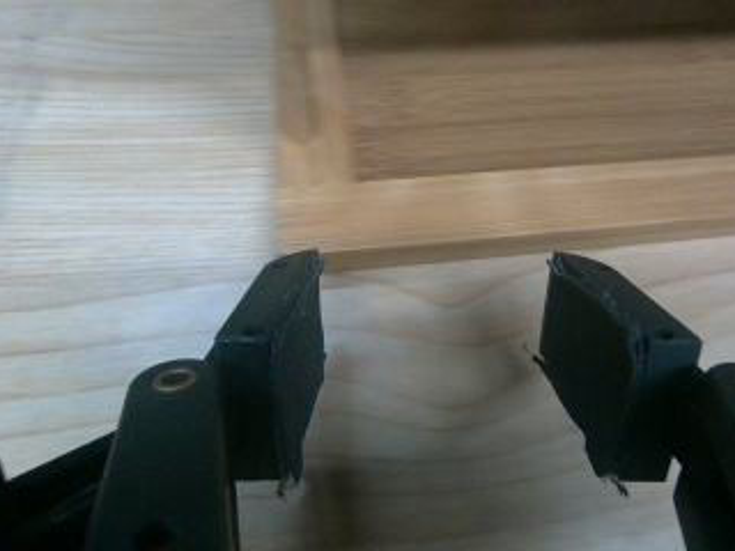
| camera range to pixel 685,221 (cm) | 12.1 |
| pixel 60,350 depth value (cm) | 11.3 |
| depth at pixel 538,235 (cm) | 11.9 |
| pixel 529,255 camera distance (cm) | 12.5 |
